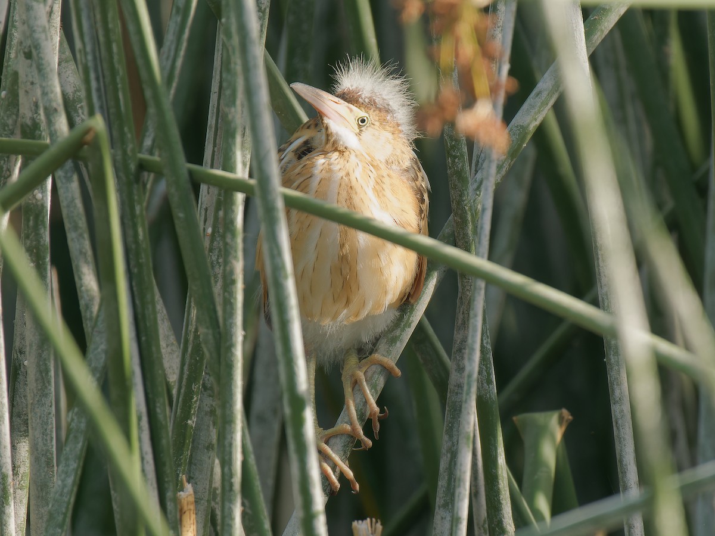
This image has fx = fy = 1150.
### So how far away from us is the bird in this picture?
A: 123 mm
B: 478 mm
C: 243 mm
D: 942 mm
B

